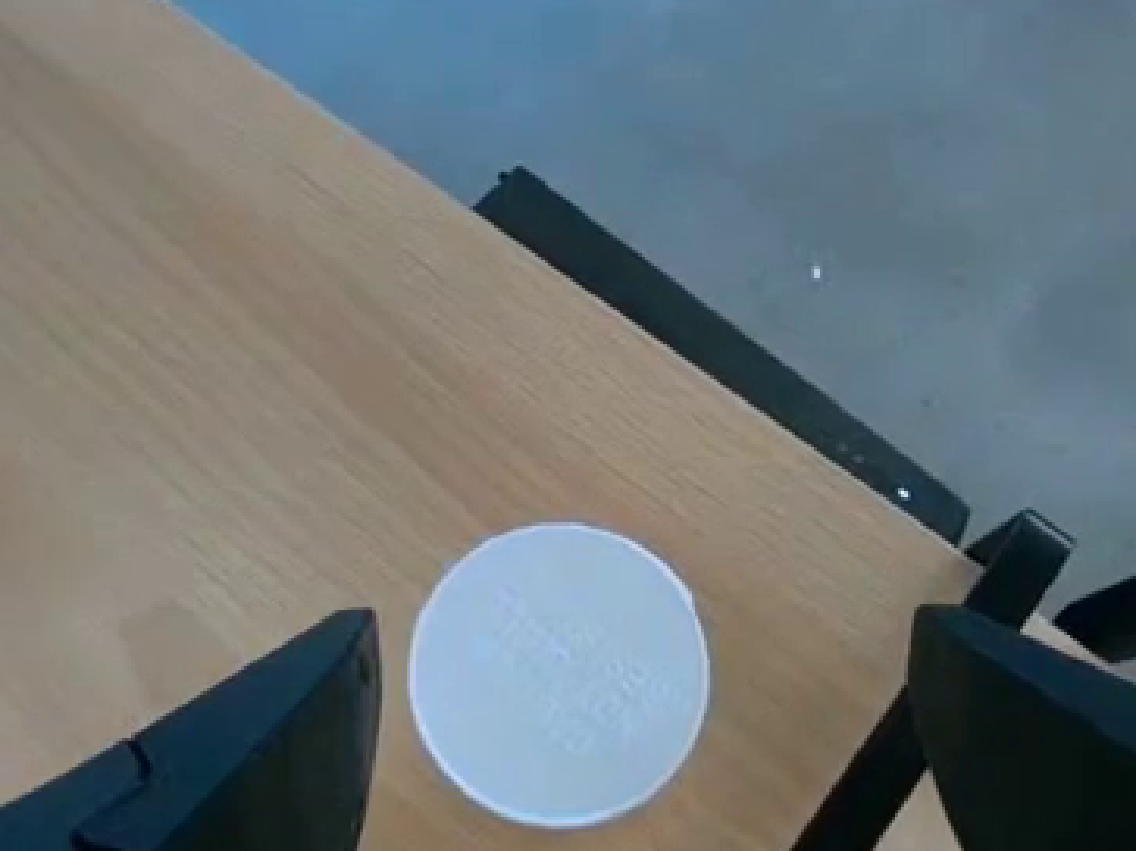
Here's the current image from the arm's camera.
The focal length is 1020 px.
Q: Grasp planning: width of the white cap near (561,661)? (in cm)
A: 4.4
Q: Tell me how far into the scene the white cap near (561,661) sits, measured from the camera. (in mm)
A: 150
